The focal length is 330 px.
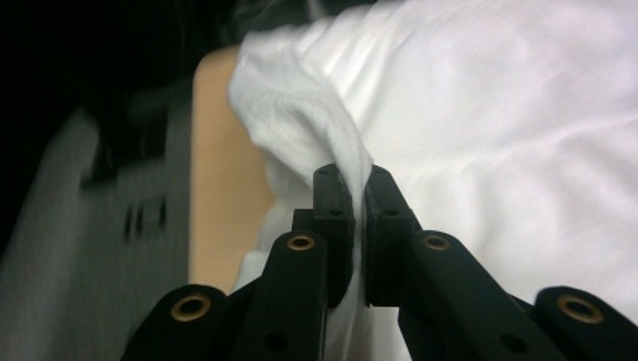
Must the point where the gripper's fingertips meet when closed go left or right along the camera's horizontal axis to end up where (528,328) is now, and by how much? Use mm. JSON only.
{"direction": "right", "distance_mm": 23}

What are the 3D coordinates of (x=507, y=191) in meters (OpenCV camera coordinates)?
(0.155, 0.009, 0.267)

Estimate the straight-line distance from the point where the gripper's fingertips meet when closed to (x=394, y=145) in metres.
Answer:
0.214

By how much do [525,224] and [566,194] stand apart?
45 mm

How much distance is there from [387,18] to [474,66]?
0.444ft

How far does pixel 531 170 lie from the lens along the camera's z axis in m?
0.274

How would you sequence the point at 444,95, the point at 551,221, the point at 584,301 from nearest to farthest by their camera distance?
the point at 584,301 → the point at 551,221 → the point at 444,95

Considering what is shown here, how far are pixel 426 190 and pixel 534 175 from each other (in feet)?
0.296

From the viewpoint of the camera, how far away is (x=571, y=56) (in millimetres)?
350

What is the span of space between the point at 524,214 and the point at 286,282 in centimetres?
25.3

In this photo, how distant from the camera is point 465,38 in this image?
402 millimetres

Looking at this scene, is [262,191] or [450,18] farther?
[450,18]

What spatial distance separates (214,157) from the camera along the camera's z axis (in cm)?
35.7

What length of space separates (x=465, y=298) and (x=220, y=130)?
365 mm

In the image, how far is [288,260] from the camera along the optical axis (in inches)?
2.69

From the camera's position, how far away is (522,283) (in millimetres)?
224

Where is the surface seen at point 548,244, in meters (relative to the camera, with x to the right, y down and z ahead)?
(0.167, 0.046, 0.236)

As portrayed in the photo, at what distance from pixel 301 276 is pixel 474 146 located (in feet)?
0.919

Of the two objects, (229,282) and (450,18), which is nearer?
(229,282)

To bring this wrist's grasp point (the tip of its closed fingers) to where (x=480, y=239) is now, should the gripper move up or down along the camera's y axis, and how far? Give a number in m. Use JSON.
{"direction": "down", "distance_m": 0.037}

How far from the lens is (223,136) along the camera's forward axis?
0.376m

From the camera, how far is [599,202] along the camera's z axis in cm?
24.9

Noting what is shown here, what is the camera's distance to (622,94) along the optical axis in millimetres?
307

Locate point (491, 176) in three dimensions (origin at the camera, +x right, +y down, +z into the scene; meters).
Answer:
(0.146, -0.004, 0.277)

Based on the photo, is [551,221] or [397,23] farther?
[397,23]

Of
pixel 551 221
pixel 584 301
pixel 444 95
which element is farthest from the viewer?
pixel 444 95

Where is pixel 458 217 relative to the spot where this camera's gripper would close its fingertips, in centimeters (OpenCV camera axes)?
(10.1, 2.2, 14.6)
